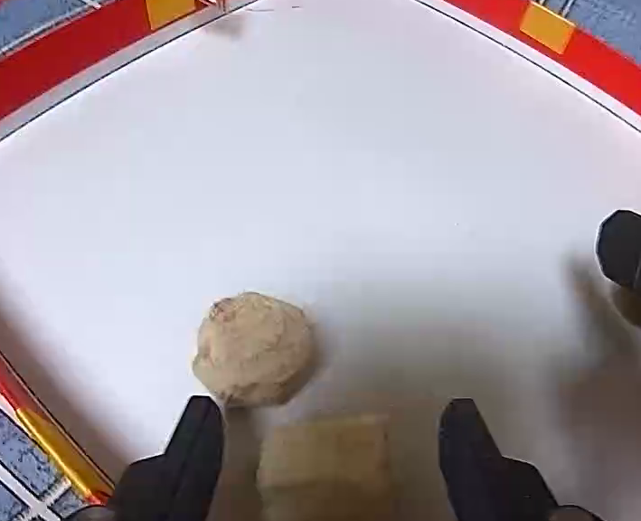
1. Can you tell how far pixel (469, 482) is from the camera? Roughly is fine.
9 centimetres.
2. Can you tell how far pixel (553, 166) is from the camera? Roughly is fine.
21 centimetres.
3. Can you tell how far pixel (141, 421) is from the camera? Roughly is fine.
13 centimetres.
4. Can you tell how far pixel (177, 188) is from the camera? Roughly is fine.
17 centimetres.
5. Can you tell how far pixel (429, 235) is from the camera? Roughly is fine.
17 centimetres.
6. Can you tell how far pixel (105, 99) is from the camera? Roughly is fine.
19 centimetres.
